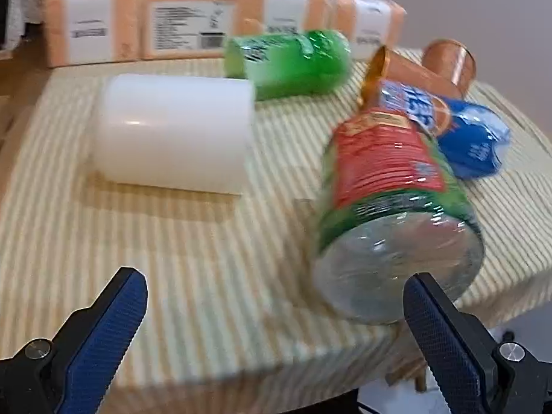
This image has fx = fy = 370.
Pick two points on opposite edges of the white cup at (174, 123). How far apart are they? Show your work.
True size: about 6.9 cm
Edge pixels: (168, 188), (179, 75)
Size in the image = sqrt((179 - 168)^2 + (188 - 75)^2) = 114 px
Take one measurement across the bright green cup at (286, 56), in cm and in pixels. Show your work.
True size: about 6.4 cm
Edge pixels: (284, 31), (291, 96)
Size in the image = sqrt((291 - 284)^2 + (96 - 31)^2) = 65 px
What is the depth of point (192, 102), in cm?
20.4
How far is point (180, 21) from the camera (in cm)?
37.9
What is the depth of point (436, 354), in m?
0.086
